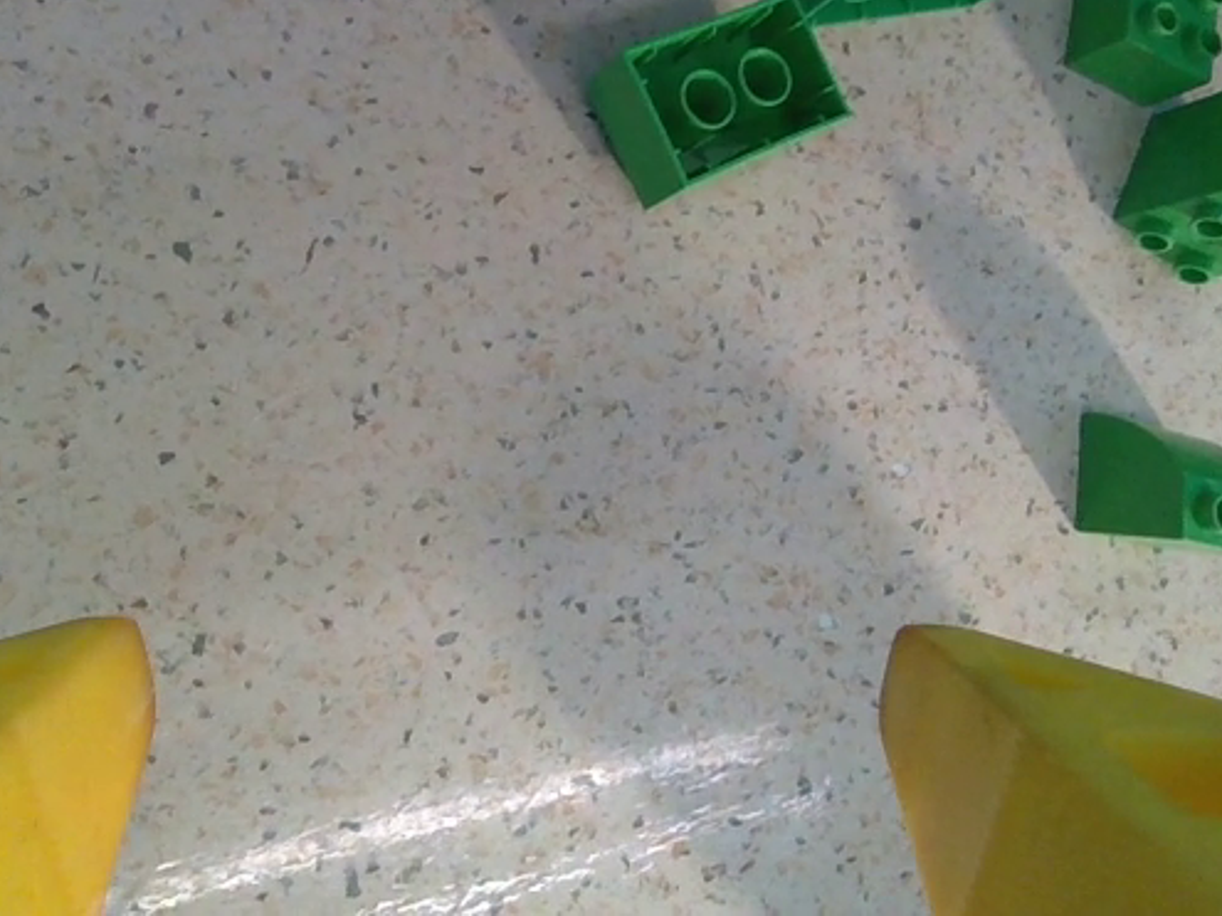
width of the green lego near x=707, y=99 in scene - 3 cm
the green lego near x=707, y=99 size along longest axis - 5 cm
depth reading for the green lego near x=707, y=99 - 21 cm
